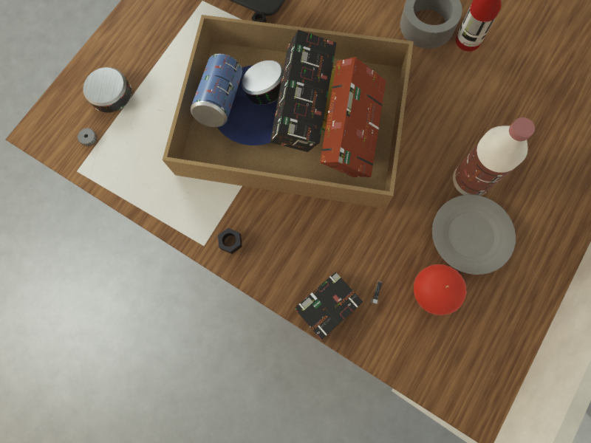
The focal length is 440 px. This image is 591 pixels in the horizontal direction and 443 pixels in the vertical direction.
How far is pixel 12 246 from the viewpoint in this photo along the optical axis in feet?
5.781

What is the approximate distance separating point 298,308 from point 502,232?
0.381 m

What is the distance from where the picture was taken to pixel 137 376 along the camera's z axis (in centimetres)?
161.8

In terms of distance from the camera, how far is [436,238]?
779mm

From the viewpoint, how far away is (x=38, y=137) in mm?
876

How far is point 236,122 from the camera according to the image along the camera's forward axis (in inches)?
33.81

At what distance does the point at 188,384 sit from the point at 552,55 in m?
1.473

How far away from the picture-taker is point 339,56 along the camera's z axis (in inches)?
34.69

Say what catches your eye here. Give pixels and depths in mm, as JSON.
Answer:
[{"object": "box", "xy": [353, 119], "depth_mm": 725}, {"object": "can", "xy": [216, 91], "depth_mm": 769}]

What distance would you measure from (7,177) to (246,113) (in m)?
1.467

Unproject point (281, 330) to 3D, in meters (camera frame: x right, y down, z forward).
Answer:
(-0.053, 0.402, 1.639)

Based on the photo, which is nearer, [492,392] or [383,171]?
[492,392]

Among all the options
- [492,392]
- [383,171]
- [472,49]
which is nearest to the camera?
[492,392]

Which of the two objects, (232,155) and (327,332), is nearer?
(327,332)

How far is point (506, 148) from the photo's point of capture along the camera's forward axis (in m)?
0.645

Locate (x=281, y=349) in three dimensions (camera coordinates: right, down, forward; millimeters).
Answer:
(-50, 467, 1621)

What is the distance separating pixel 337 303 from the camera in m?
0.742

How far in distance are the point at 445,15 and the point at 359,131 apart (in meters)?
0.369
